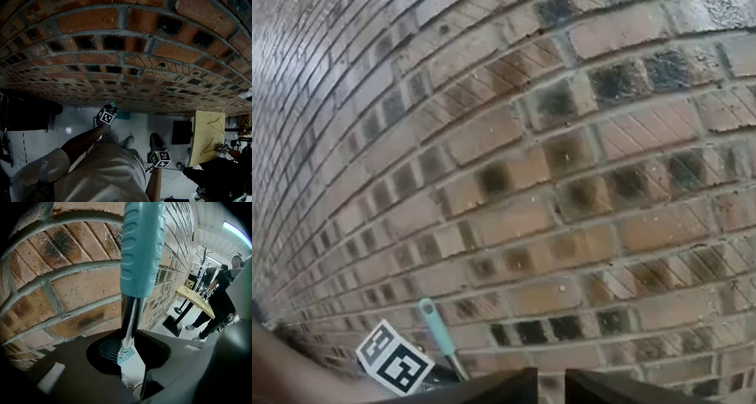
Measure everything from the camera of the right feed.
how much behind point 754,295 is point 500,347
Round it.
Approximately 18 centimetres.
In this picture, how far from the camera is point 567,50? Round it.
Approximately 26 centimetres.
Which one is farther, camera-wise: point 580,175 or point 491,313?
Point 491,313.
